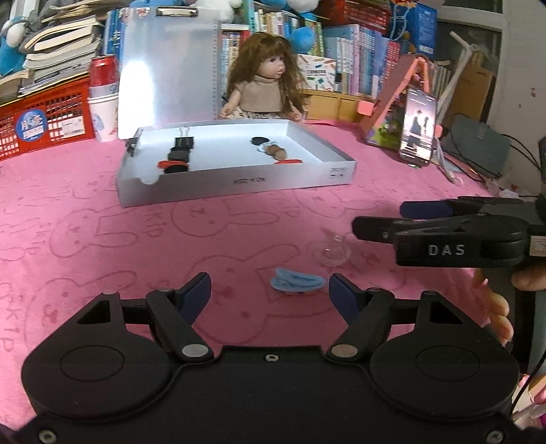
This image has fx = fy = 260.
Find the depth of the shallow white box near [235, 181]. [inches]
Its depth is about 11.0 inches.
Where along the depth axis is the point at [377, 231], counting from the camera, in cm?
18.3 centimeters from the camera.
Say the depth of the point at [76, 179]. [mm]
Depth: 290 millimeters.
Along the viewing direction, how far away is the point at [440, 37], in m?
0.597 meters from the camera.
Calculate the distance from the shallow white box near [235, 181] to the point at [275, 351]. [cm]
Approximately 23.5 centimeters.
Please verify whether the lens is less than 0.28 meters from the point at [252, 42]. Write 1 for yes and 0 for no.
0
